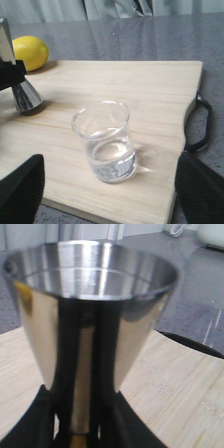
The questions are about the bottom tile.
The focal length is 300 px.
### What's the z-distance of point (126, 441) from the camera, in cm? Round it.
7 cm.

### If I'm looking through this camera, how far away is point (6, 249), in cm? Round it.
62 cm.

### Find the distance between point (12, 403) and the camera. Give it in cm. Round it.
20 cm.

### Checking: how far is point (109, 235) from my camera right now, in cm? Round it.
87 cm.

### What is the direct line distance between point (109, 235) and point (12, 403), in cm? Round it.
76 cm.

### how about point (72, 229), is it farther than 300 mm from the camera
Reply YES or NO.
YES.

